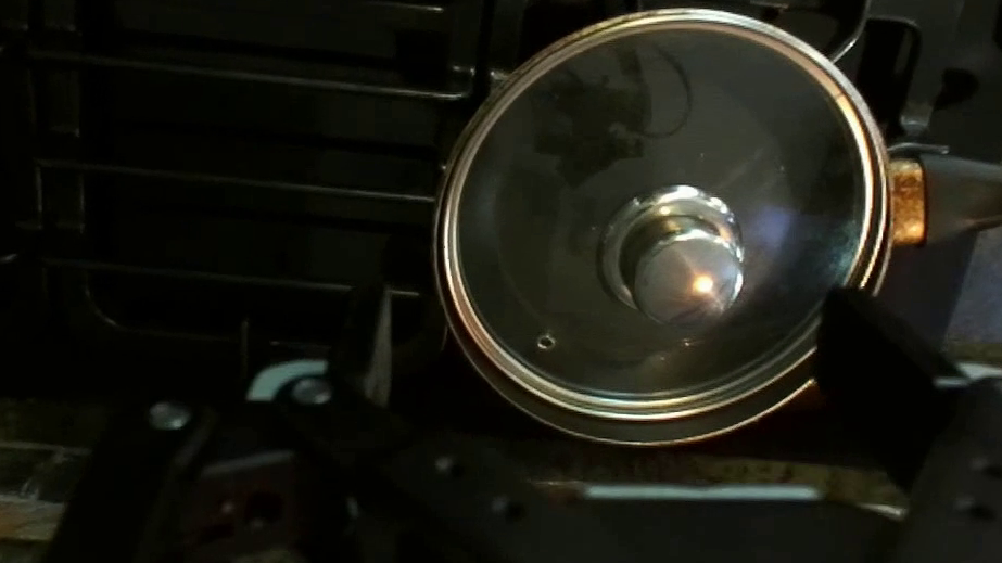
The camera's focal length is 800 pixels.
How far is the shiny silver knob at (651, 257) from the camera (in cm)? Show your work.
Real size: about 5.7 cm
Edge pixels: (601, 257), (743, 257)
Size in the image = 743 - 601 = 142 px
Depth = focal length * real size / size in the image = 800 * 5.7 / 142 = 32.1 cm
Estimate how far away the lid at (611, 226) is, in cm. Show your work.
Real size: about 19.1 cm
Edge pixels: (436, 226), (886, 226)
Size in the image = 886 - 436 = 450 px
Depth = focal length * real size / size in the image = 800 * 19.1 / 450 = 34.0 cm
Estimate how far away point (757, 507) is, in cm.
9.4
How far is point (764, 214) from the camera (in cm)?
35.1
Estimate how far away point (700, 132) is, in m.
0.340
